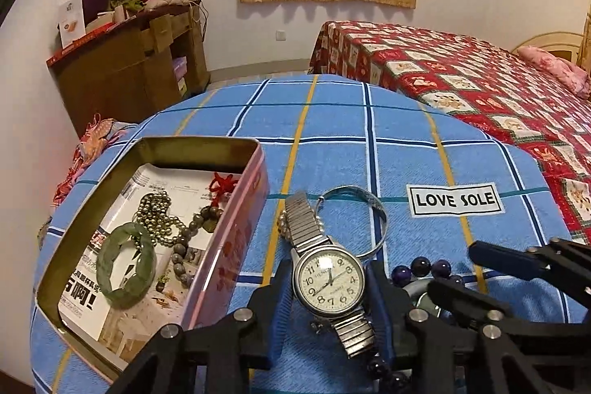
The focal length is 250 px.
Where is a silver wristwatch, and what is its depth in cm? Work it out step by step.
Location: (329, 275)
Edges: (297, 298), (352, 254)
Size in pixels = √((352 − 297)² + (298 − 254)²) = 70 px
Actual size ≈ 3.2 cm
Distance from the camera = focal length × actual size ÷ size in pixels = 250 × 3.2 ÷ 70 = 11.4 cm
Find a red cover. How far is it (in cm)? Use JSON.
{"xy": [465, 76], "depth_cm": 48.5}
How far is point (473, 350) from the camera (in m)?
0.060
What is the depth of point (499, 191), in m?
0.205
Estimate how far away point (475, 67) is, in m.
0.623
